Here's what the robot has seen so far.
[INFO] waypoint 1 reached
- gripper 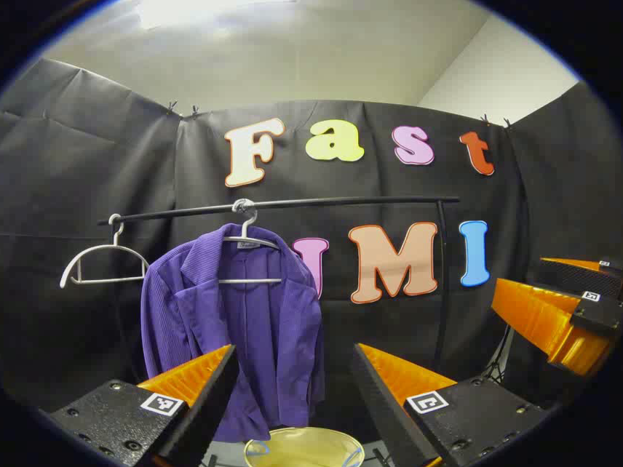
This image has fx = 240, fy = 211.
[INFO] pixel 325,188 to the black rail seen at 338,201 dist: 358 millimeters
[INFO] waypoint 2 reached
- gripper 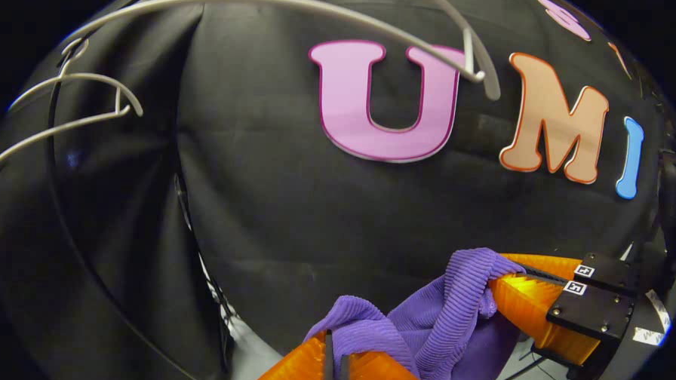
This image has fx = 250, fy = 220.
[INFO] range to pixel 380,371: 75 millimeters
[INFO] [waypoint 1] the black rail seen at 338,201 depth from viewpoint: 480 millimeters
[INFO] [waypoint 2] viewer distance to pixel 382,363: 82 millimeters
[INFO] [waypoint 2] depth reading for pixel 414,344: 107 millimeters
